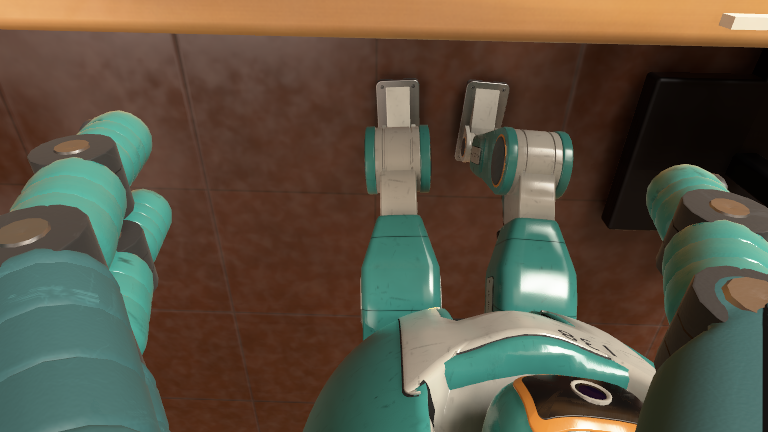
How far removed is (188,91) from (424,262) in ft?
2.558

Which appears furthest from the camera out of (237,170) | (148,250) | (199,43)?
(237,170)

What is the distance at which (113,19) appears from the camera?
296 millimetres

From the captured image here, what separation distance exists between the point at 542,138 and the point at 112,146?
0.662 m

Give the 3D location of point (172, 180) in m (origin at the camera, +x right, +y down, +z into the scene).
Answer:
(-0.559, -0.094, 1.230)

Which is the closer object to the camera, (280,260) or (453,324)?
(453,324)

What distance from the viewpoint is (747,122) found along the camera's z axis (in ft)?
3.354

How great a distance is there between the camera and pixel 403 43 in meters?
1.028

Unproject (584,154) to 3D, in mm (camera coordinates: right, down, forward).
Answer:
(500, -153, 1160)

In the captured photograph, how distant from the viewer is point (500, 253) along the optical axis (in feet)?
2.184

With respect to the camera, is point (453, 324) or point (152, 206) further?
point (453, 324)

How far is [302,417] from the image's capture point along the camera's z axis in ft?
5.817

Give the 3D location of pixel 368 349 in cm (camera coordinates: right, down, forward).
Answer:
(-1.4, 12.4, 43.2)

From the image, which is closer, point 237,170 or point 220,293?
point 237,170

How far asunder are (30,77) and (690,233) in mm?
1375

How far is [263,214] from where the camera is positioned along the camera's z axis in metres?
1.280

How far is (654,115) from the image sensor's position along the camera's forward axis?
1.019m

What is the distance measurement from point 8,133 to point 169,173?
1.301ft

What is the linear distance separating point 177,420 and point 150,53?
140.8cm

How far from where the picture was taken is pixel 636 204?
1.141 m

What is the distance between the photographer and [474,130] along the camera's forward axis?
3.545ft

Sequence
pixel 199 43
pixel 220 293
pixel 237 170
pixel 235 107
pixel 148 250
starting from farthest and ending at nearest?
pixel 220 293 > pixel 237 170 > pixel 235 107 > pixel 199 43 > pixel 148 250

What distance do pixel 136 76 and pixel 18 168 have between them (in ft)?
1.492
